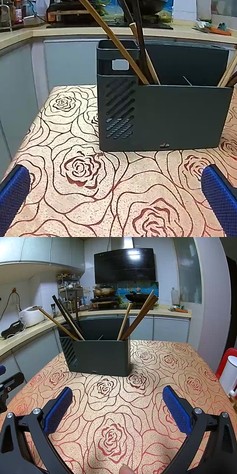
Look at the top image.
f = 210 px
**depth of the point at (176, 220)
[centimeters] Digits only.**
22.5

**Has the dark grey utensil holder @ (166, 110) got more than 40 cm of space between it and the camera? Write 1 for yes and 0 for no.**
0

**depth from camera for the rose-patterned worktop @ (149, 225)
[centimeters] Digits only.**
22.1

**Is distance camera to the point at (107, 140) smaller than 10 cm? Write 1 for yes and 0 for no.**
0

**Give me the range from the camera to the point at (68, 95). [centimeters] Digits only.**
53.3

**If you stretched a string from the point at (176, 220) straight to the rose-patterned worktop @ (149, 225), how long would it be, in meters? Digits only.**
0.034

